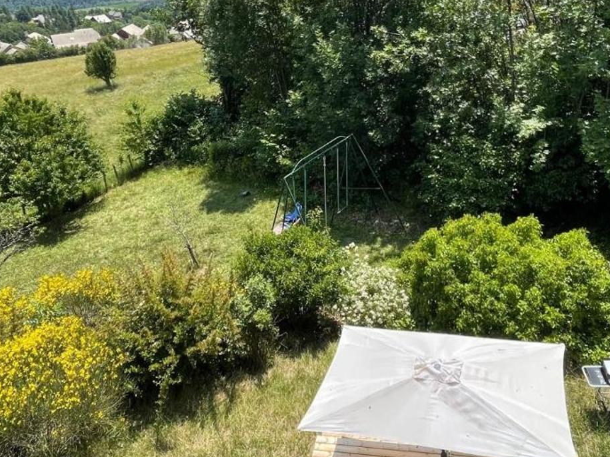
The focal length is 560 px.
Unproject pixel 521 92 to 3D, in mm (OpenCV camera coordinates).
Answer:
(6483, -4102, 15871)

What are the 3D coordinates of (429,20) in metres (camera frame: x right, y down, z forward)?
(4.37, -7.31, 18.60)

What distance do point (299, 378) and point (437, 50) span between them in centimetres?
1112

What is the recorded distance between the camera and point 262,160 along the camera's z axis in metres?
22.1

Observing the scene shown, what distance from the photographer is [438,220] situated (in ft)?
57.5

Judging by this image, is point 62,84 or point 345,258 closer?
point 345,258

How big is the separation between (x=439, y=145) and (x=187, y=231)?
9.12 meters

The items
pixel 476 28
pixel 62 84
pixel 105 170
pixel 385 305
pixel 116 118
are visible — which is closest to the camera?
pixel 385 305

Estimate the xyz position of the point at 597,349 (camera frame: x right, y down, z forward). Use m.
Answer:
(5.83, 2.35, 10.99)

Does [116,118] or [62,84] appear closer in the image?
[116,118]

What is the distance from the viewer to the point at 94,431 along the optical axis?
36.8 feet

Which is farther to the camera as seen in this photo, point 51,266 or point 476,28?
point 51,266

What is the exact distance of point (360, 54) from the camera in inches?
743

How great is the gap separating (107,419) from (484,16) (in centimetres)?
1467

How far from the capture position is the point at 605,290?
10962 millimetres

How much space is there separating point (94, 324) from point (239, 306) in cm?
298

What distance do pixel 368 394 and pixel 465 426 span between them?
1392 millimetres

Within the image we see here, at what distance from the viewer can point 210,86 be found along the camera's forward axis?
3488cm

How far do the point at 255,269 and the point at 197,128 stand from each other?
1489 centimetres

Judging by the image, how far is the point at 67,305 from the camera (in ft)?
41.3

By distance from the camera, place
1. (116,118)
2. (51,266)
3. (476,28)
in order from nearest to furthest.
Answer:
(476,28) → (51,266) → (116,118)

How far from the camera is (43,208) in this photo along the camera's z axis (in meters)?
21.8

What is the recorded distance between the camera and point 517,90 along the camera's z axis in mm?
15935
